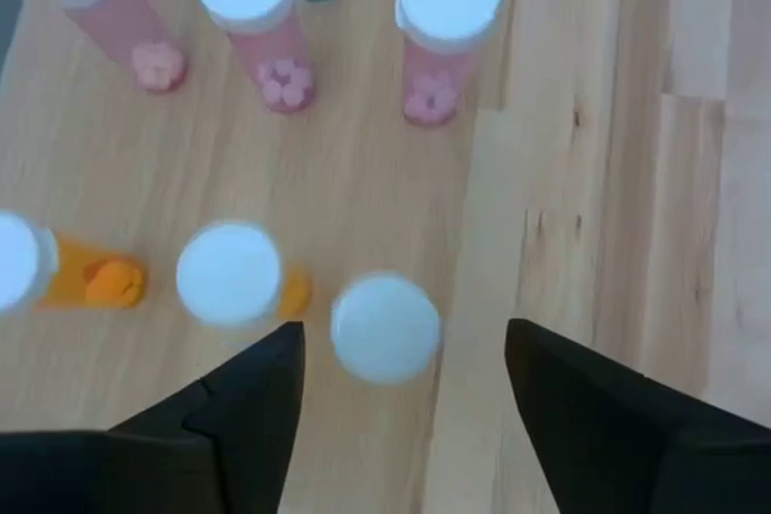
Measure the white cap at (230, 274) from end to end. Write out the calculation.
Physical size ≈ 2.6 cm
Opposite edges: (177, 274), (281, 274)
Apparent size = 281 - 177 = 104 px
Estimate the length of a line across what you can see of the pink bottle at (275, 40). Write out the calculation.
Physical size ≈ 2.2 cm
Opposite edges: (241, 62), (299, 26)
Apparent size = sqrt((299 - 241)^2 + (62 - 26)^2) = 68 px
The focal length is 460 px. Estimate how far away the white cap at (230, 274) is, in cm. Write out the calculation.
Distance = focal length * physical size / apparent size = 460 * 2.6 / 104 = 11.5 cm
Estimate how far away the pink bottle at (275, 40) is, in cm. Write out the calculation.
Distance = focal length * physical size / apparent size = 460 * 2.2 / 68 = 14.9 cm
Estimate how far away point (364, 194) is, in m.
0.18
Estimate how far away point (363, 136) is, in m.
0.18
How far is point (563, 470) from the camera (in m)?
0.08
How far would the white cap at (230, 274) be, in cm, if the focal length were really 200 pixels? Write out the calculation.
Distance = focal length * physical size / apparent size = 200 * 2.6 / 104 = 5.0 cm
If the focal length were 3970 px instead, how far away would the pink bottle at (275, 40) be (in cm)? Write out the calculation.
Distance = focal length * physical size / apparent size = 3970 * 2.2 / 68 = 128.4 cm
